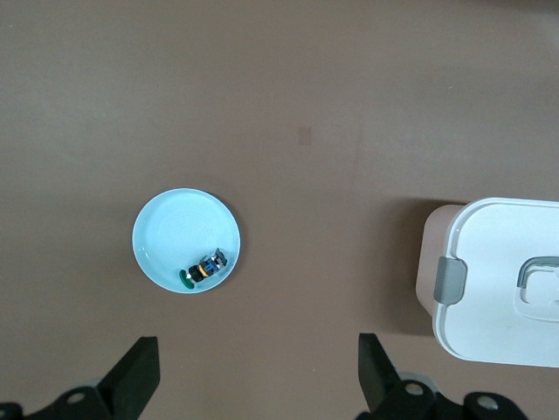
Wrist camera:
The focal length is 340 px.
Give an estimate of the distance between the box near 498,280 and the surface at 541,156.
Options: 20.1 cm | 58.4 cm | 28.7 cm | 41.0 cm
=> 28.7 cm
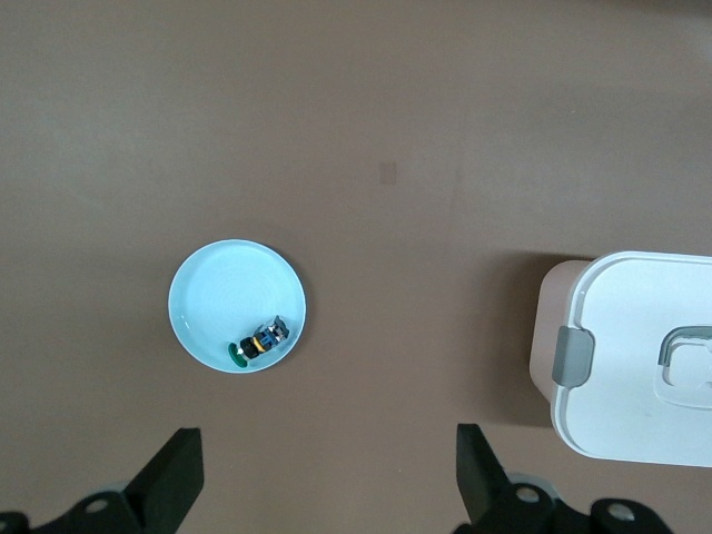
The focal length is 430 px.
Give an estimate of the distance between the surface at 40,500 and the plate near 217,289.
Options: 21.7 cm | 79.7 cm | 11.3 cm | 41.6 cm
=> 41.6 cm
